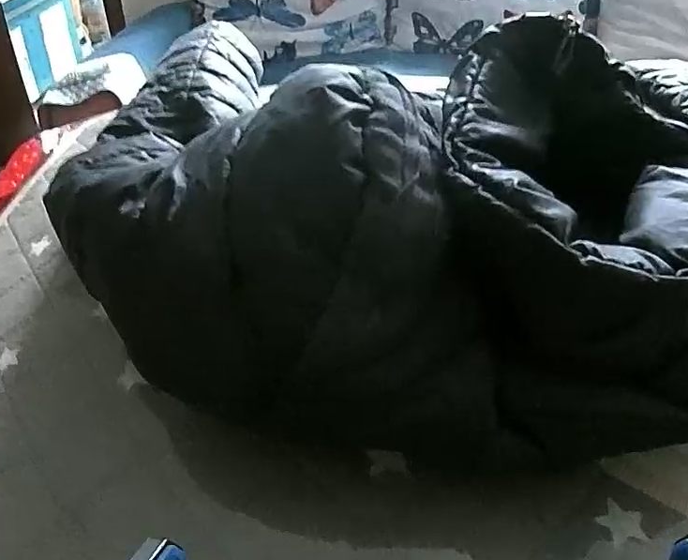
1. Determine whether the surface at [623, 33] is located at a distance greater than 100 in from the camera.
No.
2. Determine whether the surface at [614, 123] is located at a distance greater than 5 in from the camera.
Yes.
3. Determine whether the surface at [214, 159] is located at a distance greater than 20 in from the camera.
No.
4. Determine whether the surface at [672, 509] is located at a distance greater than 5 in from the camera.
Yes.
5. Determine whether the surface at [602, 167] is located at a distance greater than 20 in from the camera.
No.
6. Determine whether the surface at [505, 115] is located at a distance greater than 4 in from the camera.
Yes.
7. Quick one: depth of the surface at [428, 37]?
66.3 in.
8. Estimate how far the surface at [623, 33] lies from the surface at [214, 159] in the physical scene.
72.0 in.
